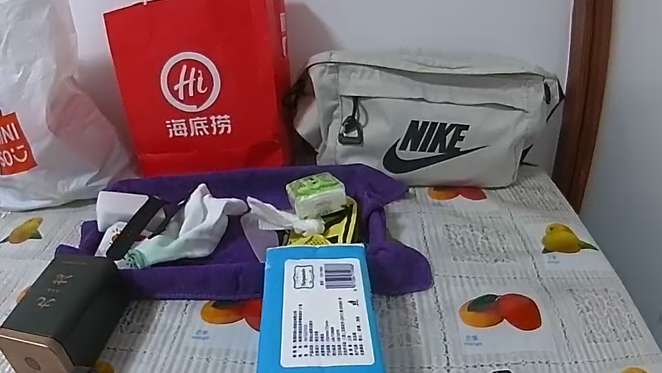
Would the dark green box at pixel [63, 325] be in the half of this photo touching the neighbouring image if the neighbour went on the left? Yes
After turning the picture upside down, would the blue tissue pack at pixel [322, 332] end up nearer the top edge than the green tissue pack at pixel [318, 194]? Yes
With y pointing up, when moving the mouse from the green tissue pack at pixel [318, 194] to the blue tissue pack at pixel [322, 332], is the vertical offset positive or negative? Negative
